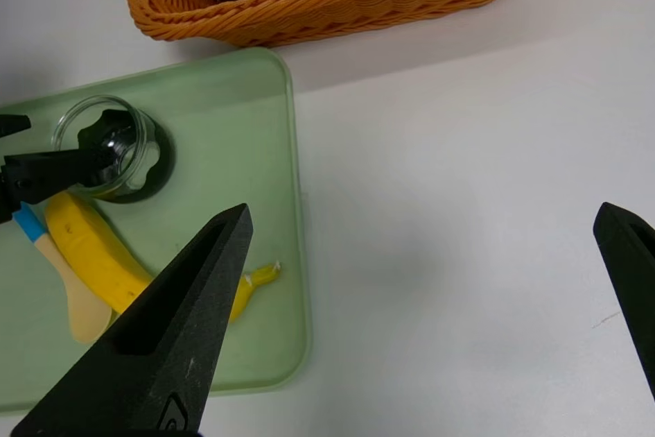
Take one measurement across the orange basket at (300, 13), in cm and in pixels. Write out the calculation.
True size ≈ 22.2 cm
Edges: (132, 15), (442, 15)
Size in the image = 442 - 132 = 310 px
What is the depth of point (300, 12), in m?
0.285
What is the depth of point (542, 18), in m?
0.343
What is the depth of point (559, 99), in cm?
32.8
